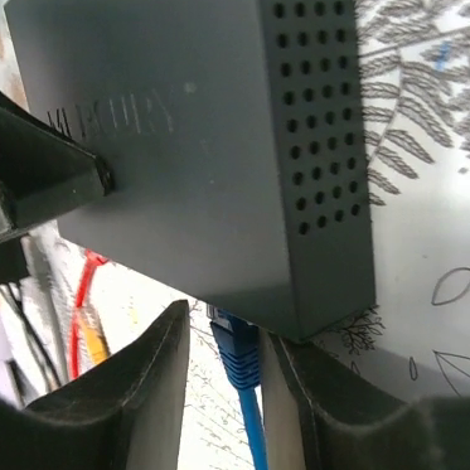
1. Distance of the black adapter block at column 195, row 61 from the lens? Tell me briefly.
The black adapter block at column 195, row 61 appears at a camera distance of 10.2 cm.
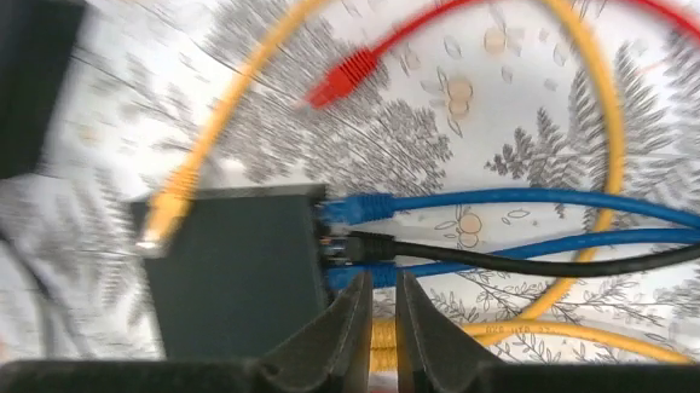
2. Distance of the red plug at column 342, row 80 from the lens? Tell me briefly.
The red plug at column 342, row 80 appears at a camera distance of 21.0 cm.
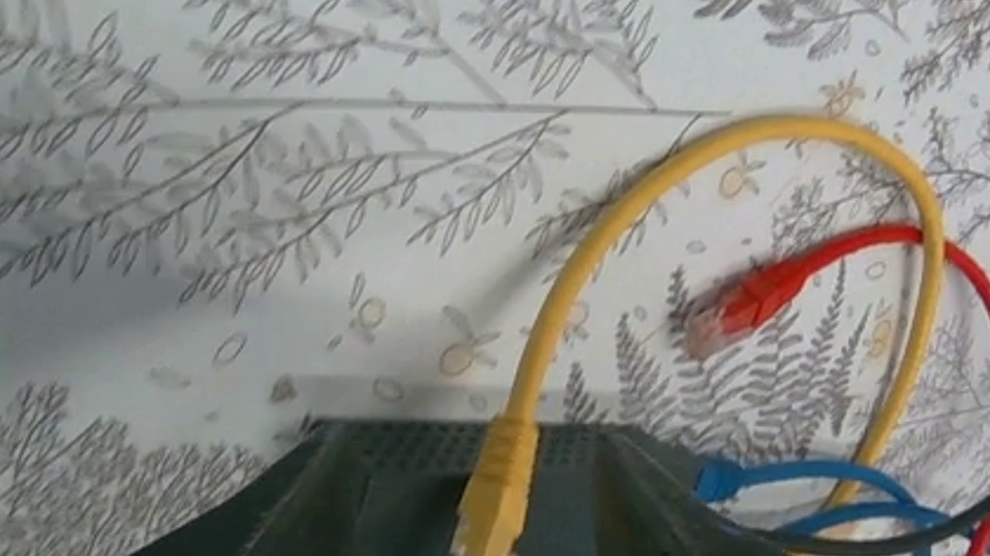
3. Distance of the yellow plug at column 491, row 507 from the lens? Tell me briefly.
The yellow plug at column 491, row 507 appears at a camera distance of 17.3 cm.
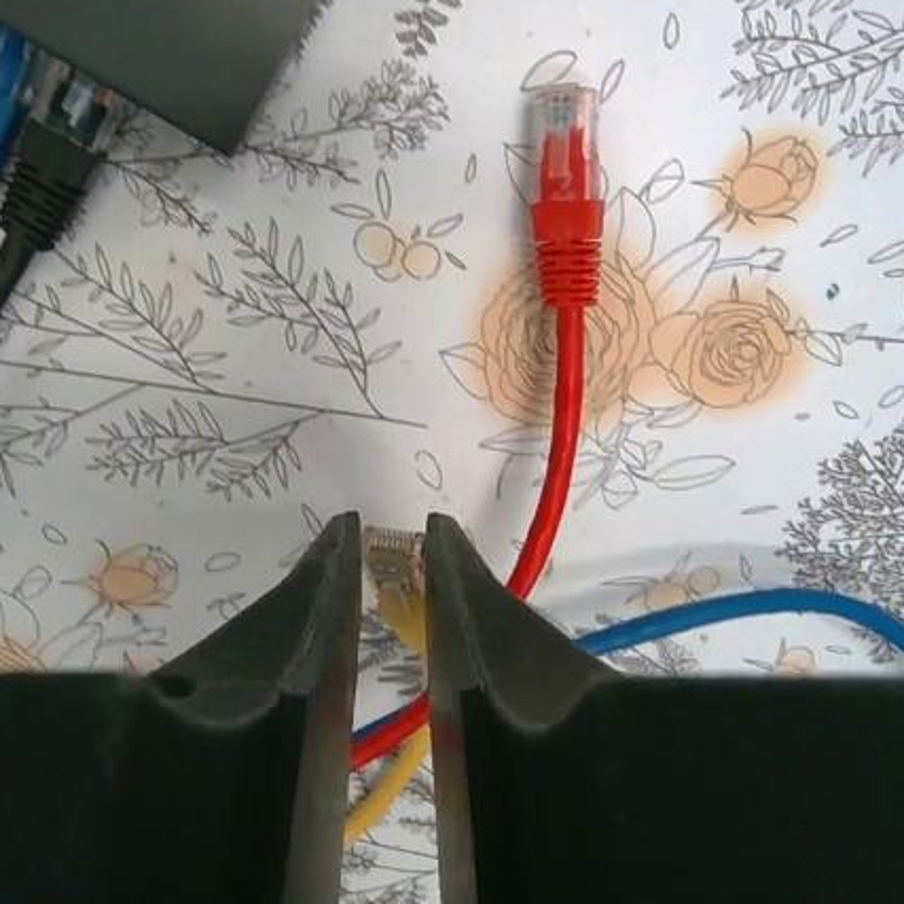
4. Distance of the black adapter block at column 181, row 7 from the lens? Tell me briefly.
The black adapter block at column 181, row 7 appears at a camera distance of 13.5 cm.
